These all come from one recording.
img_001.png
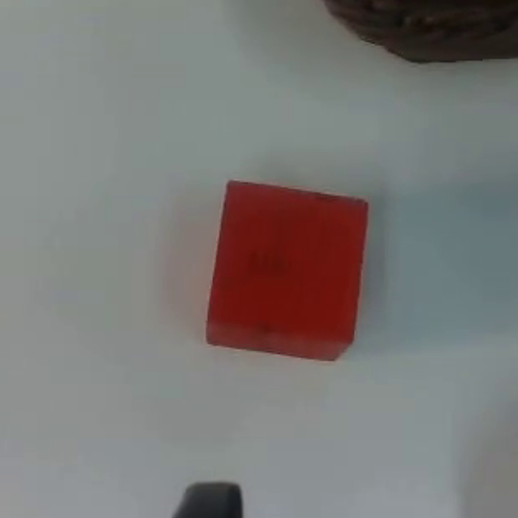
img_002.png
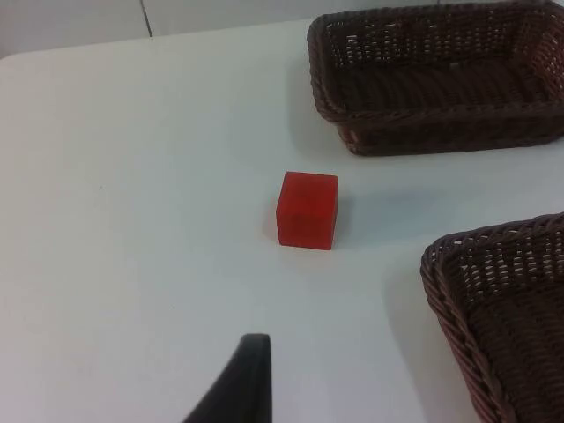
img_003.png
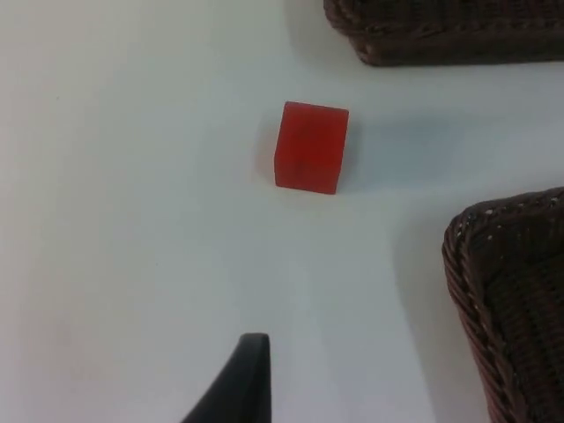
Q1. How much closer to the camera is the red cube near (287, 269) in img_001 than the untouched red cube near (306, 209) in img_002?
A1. 11.8 centimetres

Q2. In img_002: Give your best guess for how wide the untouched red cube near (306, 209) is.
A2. 5.1 centimetres

